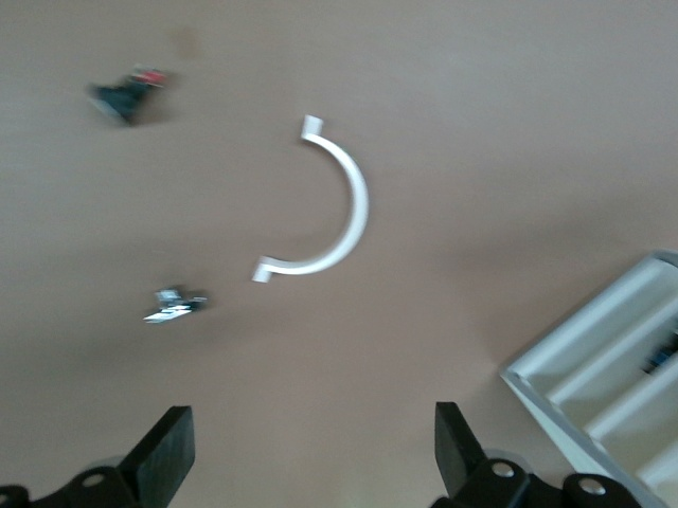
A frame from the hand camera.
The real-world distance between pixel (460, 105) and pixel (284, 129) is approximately 20.6 centimeters.
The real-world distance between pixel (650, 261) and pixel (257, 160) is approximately 53.6 centimeters.
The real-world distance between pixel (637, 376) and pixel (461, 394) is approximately 21.7 centimeters.
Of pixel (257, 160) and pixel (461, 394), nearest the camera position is pixel (257, 160).
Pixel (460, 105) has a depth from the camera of 47.7 centimeters.
